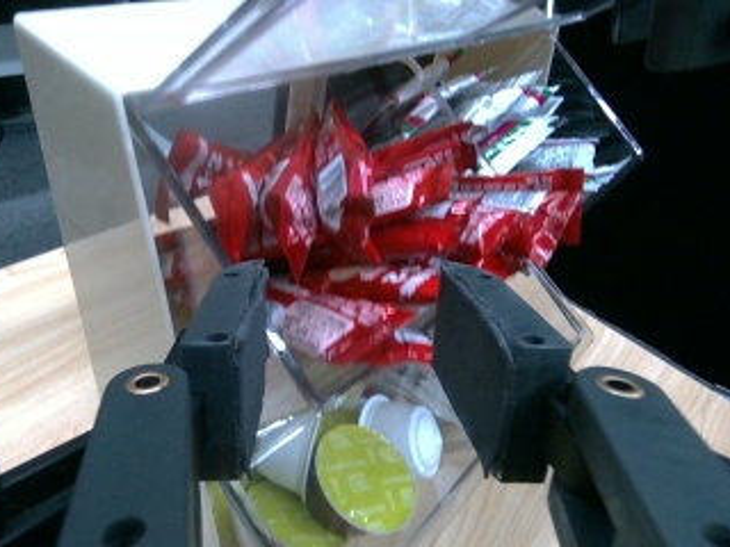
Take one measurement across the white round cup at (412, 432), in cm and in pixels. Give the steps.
Real size ~ 4.7 cm
Opposite edges: (372, 397), (439, 456)
Size in pixels = sqrt((439 - 372)**2 + (456 - 397)**2) = 89 px
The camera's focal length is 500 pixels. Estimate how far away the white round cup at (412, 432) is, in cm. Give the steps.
Depth = focal length * real size / size in pixels = 500 * 4.7 / 89 = 26.4 cm
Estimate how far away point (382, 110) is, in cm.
23.3
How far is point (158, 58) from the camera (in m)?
0.14
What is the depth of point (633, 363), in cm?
43.9
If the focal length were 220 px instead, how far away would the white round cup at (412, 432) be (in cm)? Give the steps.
Depth = focal length * real size / size in pixels = 220 * 4.7 / 89 = 11.6 cm
